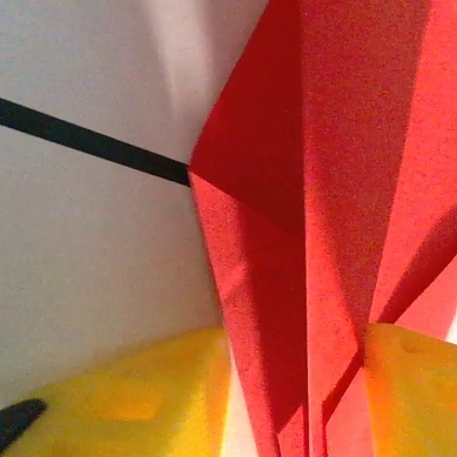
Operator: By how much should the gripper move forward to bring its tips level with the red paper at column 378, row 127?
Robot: About 3.8 centimetres.
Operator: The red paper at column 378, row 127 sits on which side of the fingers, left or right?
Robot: Right.
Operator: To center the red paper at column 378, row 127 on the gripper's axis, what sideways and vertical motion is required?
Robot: Right: 2.1 centimetres; up: 3.4 centimetres.
